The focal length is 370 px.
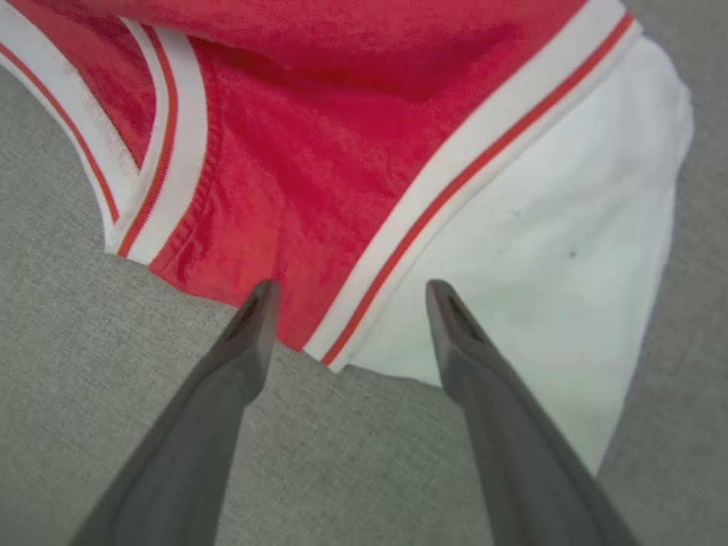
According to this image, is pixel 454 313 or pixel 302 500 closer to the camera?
pixel 454 313

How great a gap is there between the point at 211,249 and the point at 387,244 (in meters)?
0.065

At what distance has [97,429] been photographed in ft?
0.463

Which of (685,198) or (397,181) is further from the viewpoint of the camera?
(685,198)

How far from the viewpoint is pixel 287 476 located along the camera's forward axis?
141 millimetres

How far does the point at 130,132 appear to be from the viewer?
0.423 ft

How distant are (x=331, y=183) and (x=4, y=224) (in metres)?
0.135

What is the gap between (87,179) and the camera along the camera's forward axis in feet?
0.455

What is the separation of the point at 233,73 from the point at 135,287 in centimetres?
8.9

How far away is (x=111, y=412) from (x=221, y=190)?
0.325 feet

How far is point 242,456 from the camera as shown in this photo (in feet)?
0.461

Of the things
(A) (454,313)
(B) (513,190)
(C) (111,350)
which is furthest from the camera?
(C) (111,350)

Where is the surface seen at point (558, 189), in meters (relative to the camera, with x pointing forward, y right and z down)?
(0.113, 0.059, -0.025)

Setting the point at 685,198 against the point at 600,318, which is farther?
the point at 685,198

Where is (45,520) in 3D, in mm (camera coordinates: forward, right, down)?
(144, -136, 106)

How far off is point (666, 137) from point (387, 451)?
0.459 ft

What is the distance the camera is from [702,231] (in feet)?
0.492

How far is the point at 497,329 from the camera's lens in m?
0.133

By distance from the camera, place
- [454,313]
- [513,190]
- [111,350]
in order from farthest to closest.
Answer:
1. [111,350]
2. [513,190]
3. [454,313]

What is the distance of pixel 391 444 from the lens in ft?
0.460

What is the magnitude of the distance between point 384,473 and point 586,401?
7.7 centimetres

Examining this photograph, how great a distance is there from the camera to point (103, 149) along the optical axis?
0.130 metres

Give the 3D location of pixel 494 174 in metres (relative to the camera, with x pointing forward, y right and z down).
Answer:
(0.114, 0.040, -0.030)
